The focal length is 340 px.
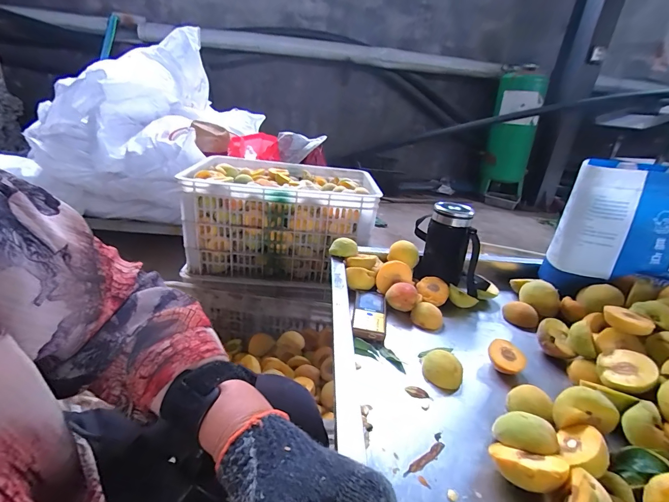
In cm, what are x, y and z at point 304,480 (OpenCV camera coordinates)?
(-1.5, 11.3, 16.6)

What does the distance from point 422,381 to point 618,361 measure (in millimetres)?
266

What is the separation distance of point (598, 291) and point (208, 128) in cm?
145.6

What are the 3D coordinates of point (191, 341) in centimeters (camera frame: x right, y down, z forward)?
(-10.4, 6.6, 24.7)

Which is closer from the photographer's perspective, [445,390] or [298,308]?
[445,390]

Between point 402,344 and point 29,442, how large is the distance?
18.99 inches

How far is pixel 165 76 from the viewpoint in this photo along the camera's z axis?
66.36 inches

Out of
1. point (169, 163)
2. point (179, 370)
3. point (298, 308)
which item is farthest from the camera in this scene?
point (169, 163)

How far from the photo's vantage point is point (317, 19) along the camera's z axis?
244.1 centimetres

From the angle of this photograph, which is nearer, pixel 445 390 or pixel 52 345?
pixel 52 345

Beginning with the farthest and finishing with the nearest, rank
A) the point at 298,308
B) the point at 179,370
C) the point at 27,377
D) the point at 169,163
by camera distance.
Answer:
the point at 169,163, the point at 298,308, the point at 179,370, the point at 27,377

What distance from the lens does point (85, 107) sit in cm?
144.9

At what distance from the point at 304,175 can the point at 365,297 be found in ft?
1.906

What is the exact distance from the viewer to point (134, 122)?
155.5cm

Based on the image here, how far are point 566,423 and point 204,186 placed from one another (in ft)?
2.576

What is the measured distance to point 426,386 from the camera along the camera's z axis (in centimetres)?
46.6

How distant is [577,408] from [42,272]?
510mm

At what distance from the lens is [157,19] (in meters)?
2.219

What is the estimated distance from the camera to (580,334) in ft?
1.671

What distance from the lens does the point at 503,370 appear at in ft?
1.611

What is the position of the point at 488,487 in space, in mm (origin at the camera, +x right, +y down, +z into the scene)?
(157, 241, 345)

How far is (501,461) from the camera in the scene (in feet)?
1.118

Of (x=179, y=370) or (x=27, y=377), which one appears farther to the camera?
(x=179, y=370)
